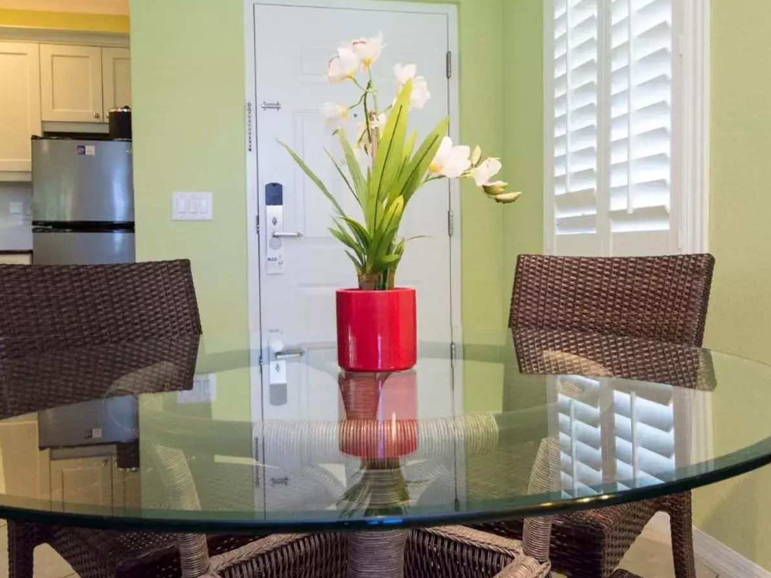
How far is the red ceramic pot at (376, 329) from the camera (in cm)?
108.8
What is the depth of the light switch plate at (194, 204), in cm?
281.2
